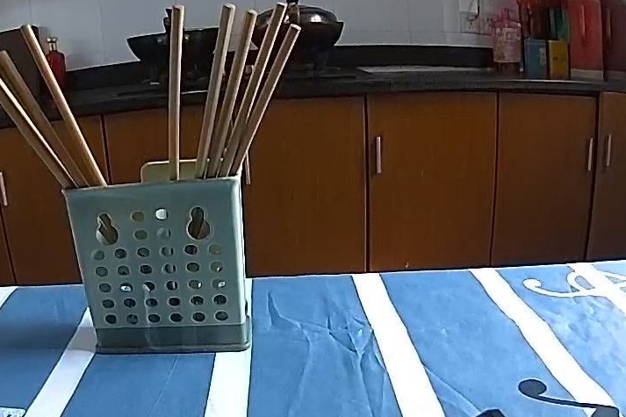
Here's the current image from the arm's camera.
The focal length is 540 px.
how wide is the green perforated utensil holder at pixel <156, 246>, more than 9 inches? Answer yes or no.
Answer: No
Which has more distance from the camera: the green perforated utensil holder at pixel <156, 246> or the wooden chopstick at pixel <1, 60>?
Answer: green perforated utensil holder
